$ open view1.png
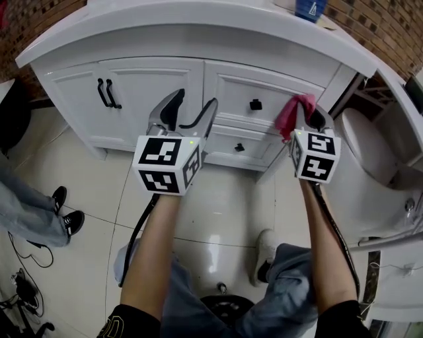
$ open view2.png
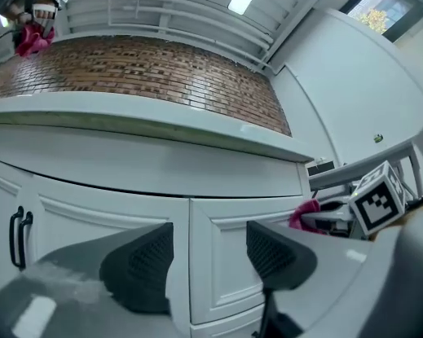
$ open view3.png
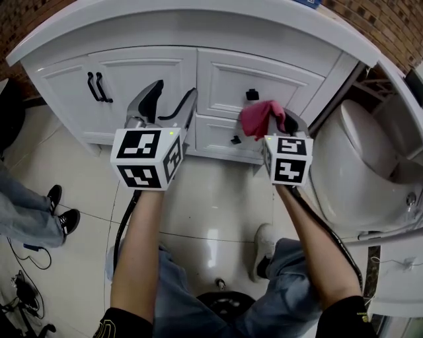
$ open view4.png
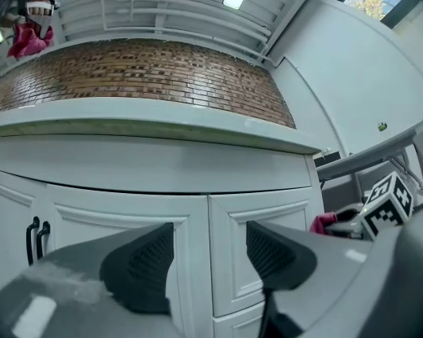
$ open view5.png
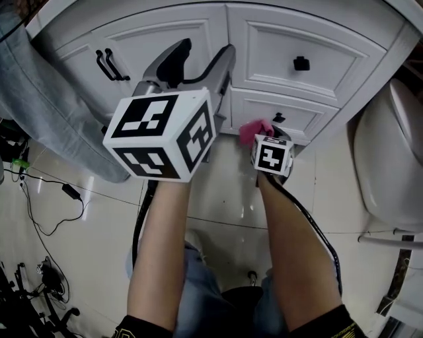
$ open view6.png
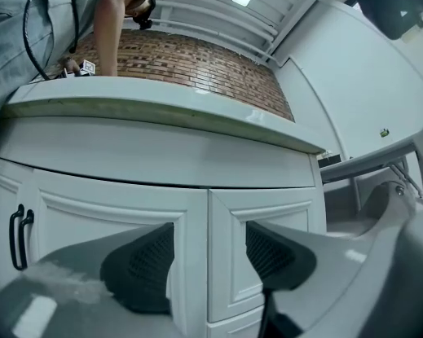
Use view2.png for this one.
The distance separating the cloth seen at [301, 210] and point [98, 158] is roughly 0.38 m.
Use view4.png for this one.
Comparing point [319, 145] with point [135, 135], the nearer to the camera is point [135, 135].
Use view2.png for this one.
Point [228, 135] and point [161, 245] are 0.17 m apart.
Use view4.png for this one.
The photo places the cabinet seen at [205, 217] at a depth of 0.18 m.
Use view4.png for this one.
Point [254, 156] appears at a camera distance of 0.24 m.
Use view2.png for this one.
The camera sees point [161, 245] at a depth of 0.08 m.
